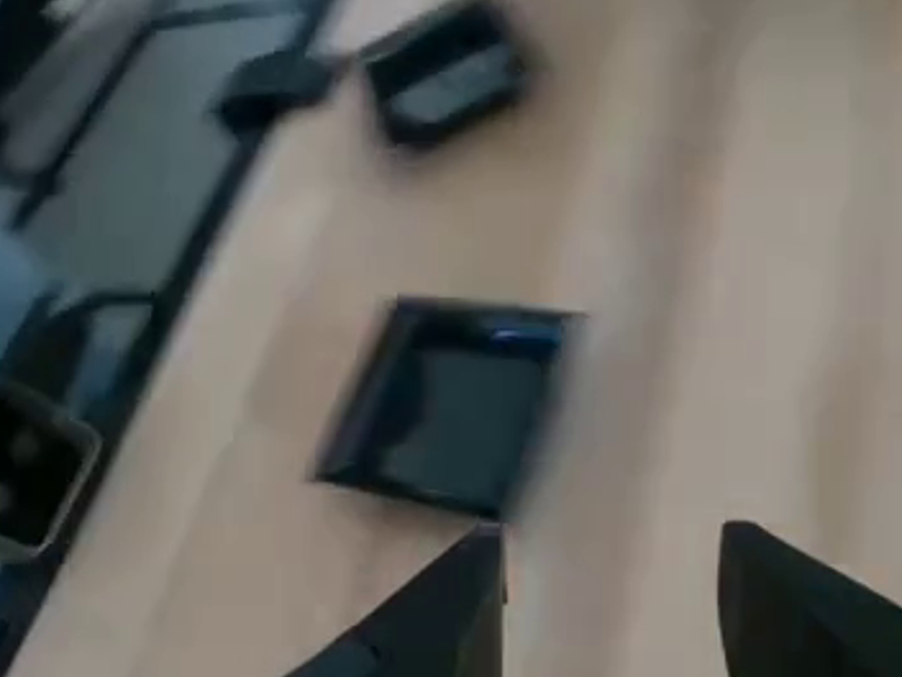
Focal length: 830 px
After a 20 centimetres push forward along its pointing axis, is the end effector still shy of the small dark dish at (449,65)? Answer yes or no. Yes.
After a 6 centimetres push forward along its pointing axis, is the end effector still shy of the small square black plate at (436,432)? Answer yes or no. Yes.
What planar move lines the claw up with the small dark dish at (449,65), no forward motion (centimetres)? Left: 3.9 centimetres and up: 6.9 centimetres.
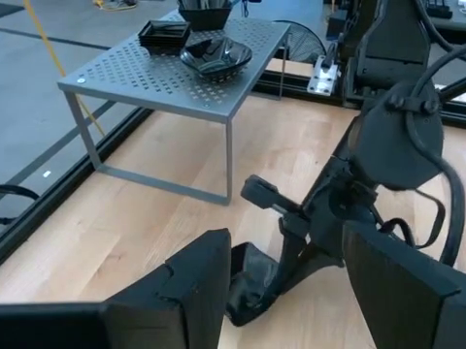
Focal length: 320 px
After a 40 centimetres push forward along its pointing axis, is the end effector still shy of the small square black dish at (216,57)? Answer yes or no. No.
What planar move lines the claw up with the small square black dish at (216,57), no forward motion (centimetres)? Left: 5.9 centimetres and up: 6.3 centimetres.
